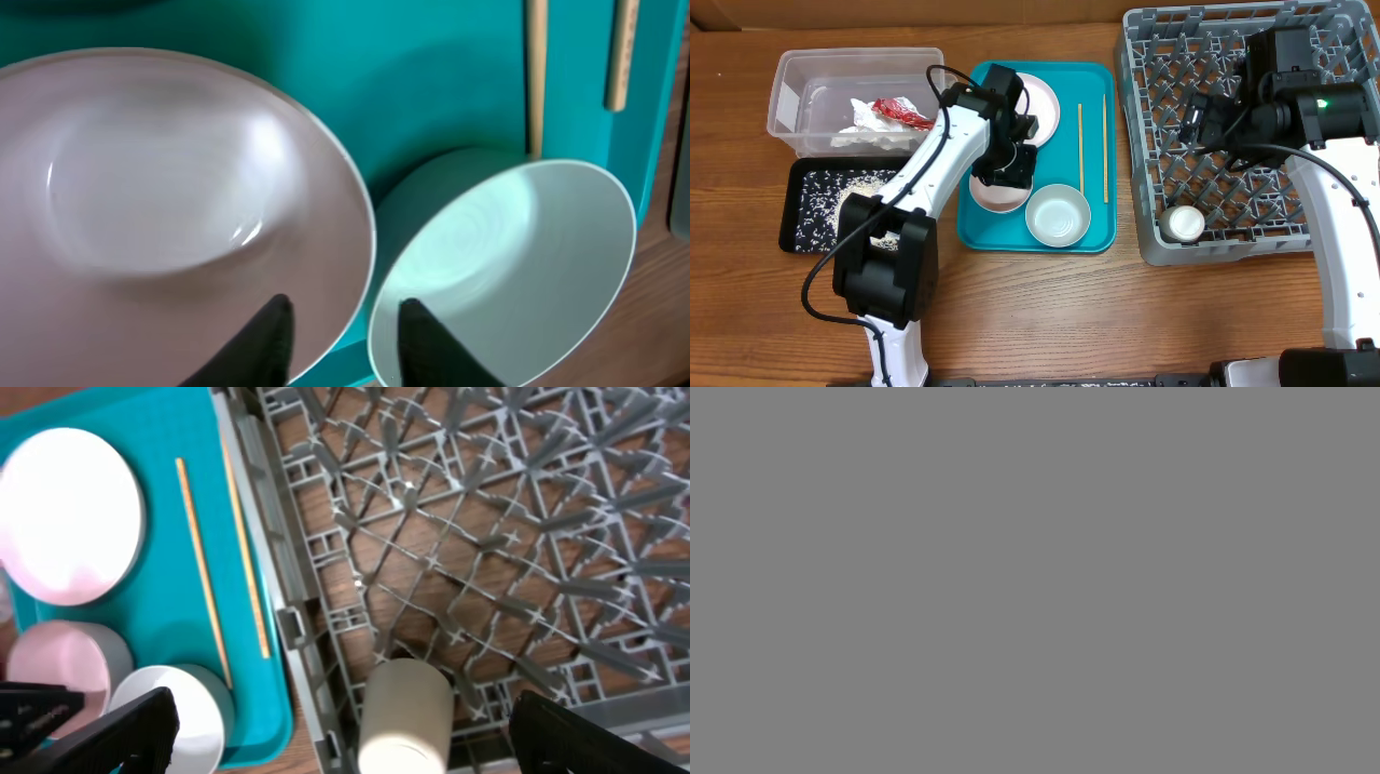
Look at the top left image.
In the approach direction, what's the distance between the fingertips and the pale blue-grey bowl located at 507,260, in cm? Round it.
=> Approx. 9 cm
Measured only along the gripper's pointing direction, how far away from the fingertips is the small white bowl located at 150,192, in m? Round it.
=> Approx. 0.05 m
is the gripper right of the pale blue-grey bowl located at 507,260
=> No
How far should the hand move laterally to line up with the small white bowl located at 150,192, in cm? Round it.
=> Left 7 cm
